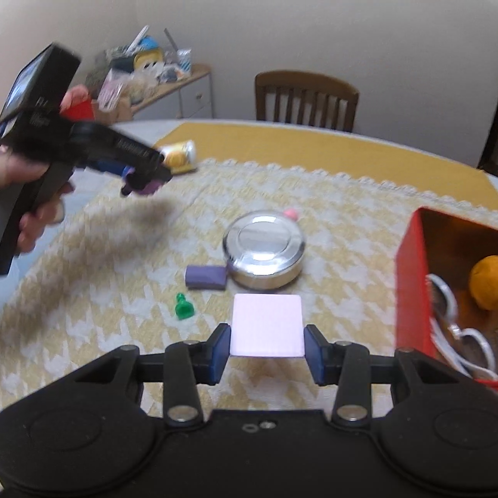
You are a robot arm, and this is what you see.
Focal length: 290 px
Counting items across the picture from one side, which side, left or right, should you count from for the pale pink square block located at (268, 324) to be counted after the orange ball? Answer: right
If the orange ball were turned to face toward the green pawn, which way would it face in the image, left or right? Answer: left
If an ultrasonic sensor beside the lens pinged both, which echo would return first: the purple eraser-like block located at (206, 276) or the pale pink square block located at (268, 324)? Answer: the pale pink square block
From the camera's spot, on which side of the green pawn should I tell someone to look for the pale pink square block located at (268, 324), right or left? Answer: right
